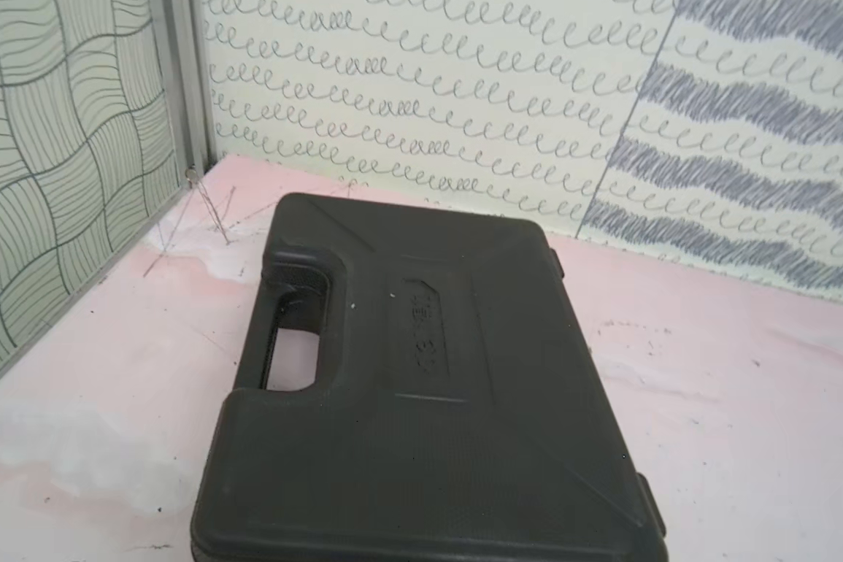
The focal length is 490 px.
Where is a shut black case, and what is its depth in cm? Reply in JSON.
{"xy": [405, 414], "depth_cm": 21.5}
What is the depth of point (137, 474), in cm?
25.4
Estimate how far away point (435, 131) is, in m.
0.448
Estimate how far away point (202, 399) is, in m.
0.289
